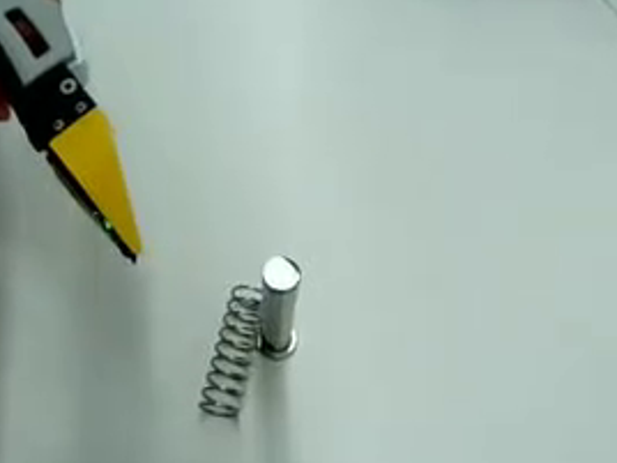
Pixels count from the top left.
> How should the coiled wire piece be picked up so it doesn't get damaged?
Grip it gently, without stretching or bending it
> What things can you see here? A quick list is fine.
Coil spring, metal pin, yellow-tipped gripper, pale surface
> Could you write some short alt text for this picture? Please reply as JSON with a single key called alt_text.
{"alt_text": "A yellow-tipped gripper near a coil spring and a shiny metal pin on a pale surface"}
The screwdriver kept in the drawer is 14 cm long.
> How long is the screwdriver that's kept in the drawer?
14 cm
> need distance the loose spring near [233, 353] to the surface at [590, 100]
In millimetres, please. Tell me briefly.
Just about 318 mm.
